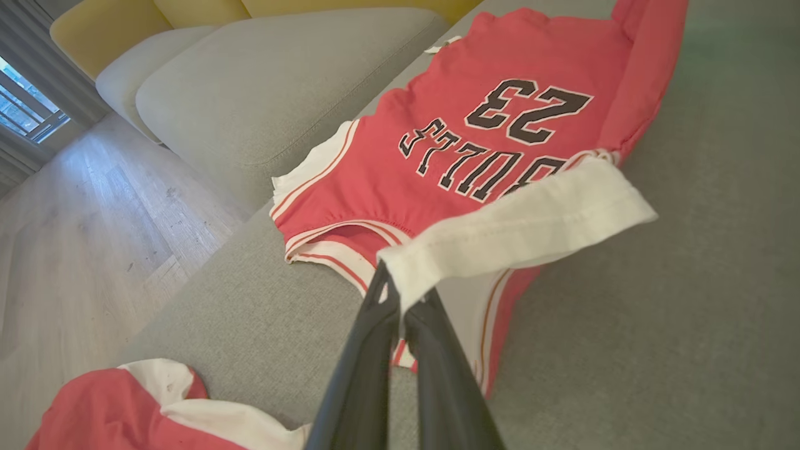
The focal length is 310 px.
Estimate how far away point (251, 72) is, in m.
0.675
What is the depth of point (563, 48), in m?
0.324
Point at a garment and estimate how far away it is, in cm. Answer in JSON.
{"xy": [534, 97], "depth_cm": 28.9}
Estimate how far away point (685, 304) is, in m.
0.172
